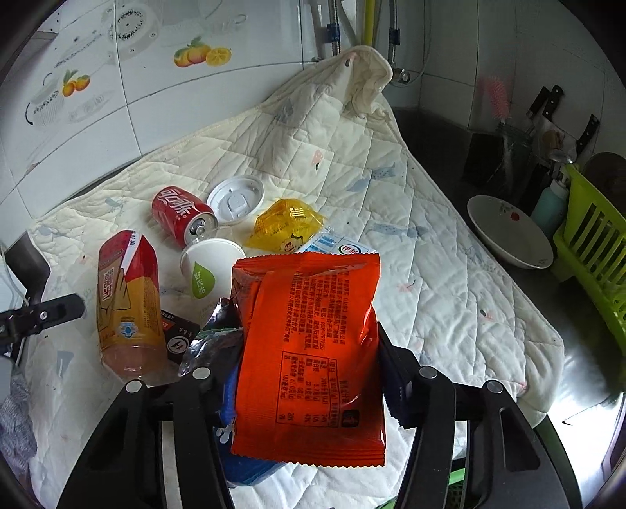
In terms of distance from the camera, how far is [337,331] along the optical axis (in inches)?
3.89

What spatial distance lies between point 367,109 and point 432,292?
0.938ft

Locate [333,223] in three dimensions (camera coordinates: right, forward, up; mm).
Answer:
(29, 329, 59)

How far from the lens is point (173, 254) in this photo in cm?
30.1

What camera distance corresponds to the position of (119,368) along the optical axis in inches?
4.97

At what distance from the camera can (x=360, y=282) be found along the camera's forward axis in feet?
0.36

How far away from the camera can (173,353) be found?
0.612 feet

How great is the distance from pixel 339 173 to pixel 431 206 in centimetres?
15.6

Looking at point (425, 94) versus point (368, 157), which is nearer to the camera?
point (368, 157)

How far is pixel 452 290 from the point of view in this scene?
0.24m

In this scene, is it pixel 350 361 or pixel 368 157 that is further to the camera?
pixel 368 157

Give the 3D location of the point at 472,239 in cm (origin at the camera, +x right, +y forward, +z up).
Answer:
(22.9, 28.8, 3.9)

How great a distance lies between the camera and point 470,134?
38.1cm

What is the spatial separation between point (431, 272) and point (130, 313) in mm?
309

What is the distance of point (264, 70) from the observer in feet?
1.05

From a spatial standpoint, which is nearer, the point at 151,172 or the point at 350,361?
the point at 350,361

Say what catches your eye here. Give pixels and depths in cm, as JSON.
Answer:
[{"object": "orange snack packet", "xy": [309, 352], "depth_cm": 9.3}, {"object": "white plastic lid", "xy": [236, 199], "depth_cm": 35.3}, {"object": "yellow wrapper", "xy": [287, 229], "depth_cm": 25.7}, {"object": "white paper cup", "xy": [209, 270], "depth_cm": 19.0}, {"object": "red cola can", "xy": [180, 213], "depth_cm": 26.6}]

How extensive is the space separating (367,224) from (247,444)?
299mm
